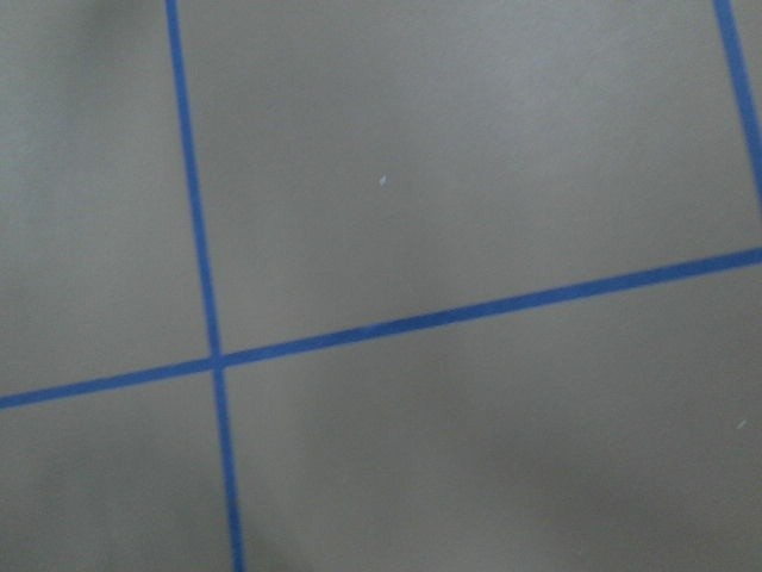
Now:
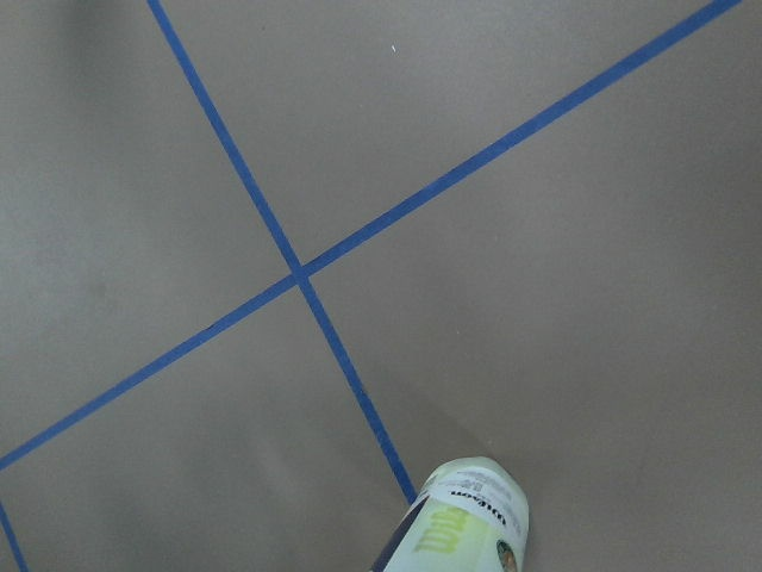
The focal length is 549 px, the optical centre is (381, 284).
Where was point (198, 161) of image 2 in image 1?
[160, 210]
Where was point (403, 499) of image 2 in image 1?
out of view
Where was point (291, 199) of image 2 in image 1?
[235, 285]
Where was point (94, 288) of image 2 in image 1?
[11, 291]
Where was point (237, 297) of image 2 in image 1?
[148, 358]
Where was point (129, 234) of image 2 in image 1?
[66, 252]
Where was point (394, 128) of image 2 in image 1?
[357, 259]
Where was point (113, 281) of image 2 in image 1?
[32, 292]
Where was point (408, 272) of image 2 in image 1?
[321, 402]
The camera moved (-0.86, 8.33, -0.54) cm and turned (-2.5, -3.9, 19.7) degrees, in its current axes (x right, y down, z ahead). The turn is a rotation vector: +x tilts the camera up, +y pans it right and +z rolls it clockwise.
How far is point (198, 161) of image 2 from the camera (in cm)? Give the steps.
In image 1: (160, 210)
Lens distortion: small
Without the rotation = (160, 210) rotated by (2.5, 3.9, -19.7) degrees = (185, 259)
Shift in y = 259 - 161 = 98 px
Pixels from centre = 259 - 284 = -25 px
Depth = (focal length · move down - pixels from centre · move ahead) / shift = (549 · 8.33 - (-25) · (-0.54)) / 98 = (4573.17 - 13.5) / 98 = 4559.67 / 98 = 46.5 cm
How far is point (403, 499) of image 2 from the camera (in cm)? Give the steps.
In image 1: out of view, so can't triangulate
Depth ≈ 41.7 cm
